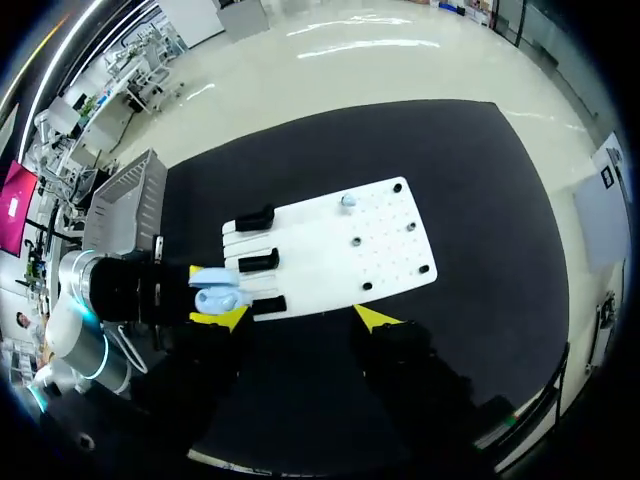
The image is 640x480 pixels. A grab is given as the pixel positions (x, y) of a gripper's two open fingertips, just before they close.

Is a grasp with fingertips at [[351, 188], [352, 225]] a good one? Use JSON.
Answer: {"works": true}

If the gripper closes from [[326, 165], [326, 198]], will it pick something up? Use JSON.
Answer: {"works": false, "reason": "misses"}

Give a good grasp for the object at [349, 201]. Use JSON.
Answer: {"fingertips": [[335, 206], [362, 206]]}

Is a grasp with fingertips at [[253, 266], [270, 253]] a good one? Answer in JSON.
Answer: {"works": false, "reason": "finger_hits_object"}

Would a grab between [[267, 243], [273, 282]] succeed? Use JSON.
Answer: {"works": true}

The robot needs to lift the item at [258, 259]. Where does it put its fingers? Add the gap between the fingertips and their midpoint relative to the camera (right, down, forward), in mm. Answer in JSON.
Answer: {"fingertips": [[261, 249], [266, 278]], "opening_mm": 42, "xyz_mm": [-61, 42, 288]}

